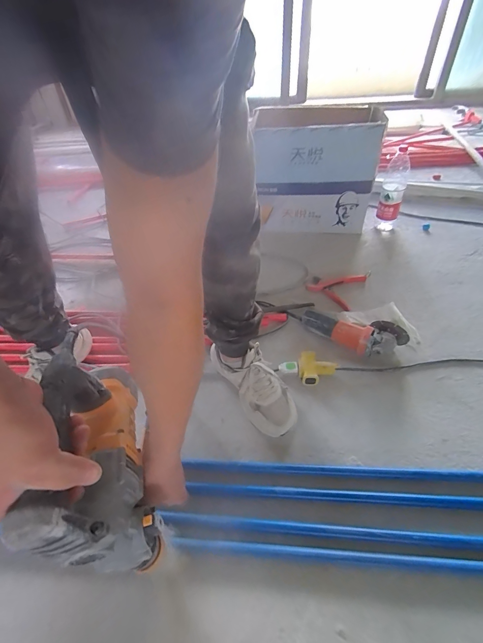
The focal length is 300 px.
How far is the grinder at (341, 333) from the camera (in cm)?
85.1
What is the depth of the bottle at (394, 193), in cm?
124.0
